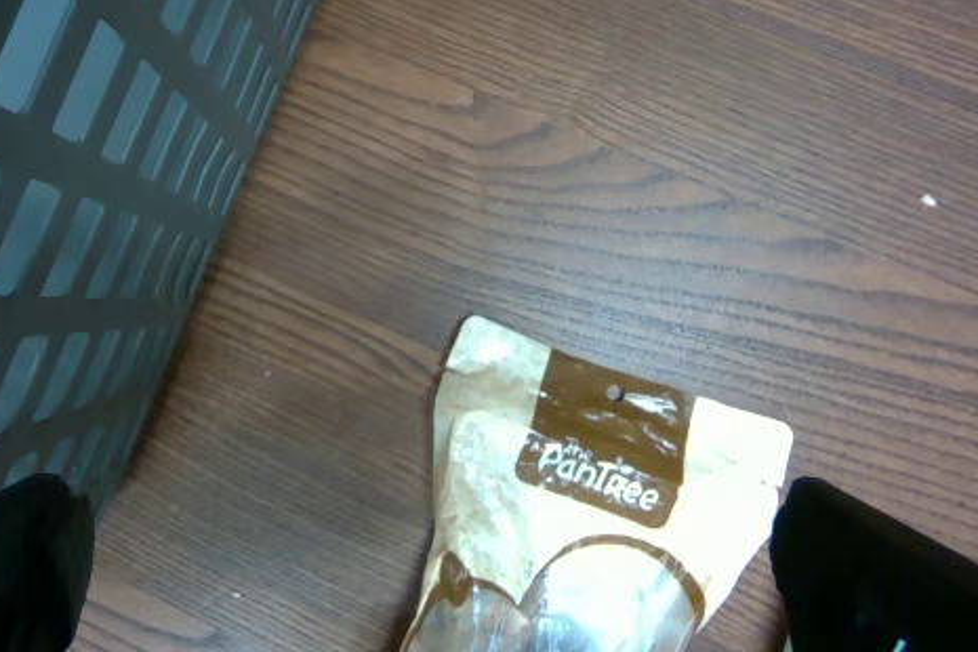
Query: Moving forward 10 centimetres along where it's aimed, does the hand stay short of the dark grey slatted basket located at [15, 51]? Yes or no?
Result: No.
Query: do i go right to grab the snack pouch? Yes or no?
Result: Yes.
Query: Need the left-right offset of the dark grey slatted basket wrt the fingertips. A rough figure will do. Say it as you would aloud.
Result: Seven centimetres to the left.
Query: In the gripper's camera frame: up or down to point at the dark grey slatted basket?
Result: Up.
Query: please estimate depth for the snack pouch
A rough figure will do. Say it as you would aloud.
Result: Thirty centimetres.
